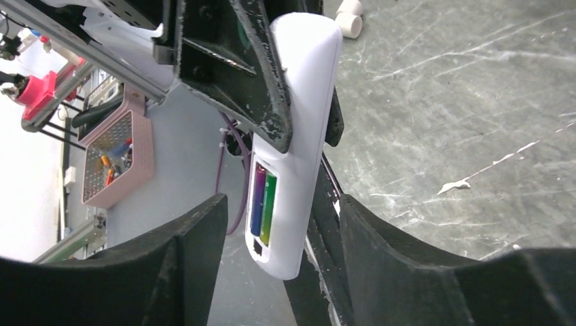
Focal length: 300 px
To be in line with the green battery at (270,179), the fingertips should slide 0.6 cm left.
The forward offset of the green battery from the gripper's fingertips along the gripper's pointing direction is 0.8 cm.
